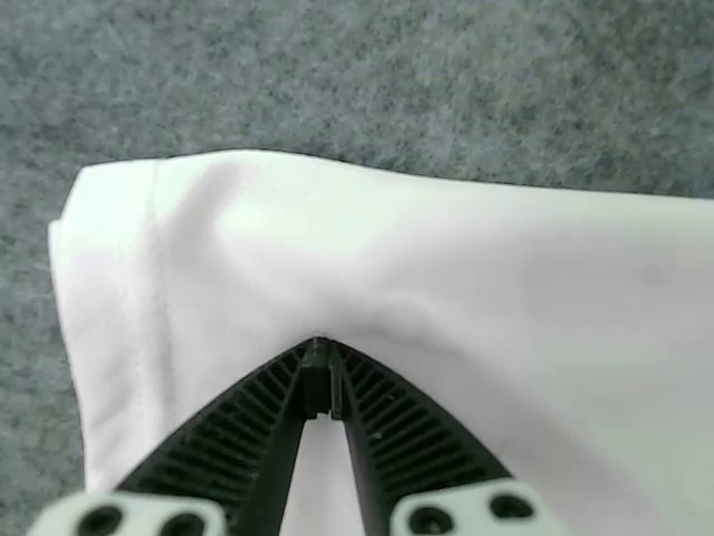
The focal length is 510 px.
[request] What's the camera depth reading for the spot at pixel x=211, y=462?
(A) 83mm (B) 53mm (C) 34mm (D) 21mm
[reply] (A) 83mm
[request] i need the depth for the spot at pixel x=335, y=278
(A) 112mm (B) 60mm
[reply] (A) 112mm
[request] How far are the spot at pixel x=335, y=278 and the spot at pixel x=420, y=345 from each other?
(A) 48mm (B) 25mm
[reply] (B) 25mm
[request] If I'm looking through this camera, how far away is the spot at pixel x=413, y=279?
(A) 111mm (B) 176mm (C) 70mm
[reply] (A) 111mm
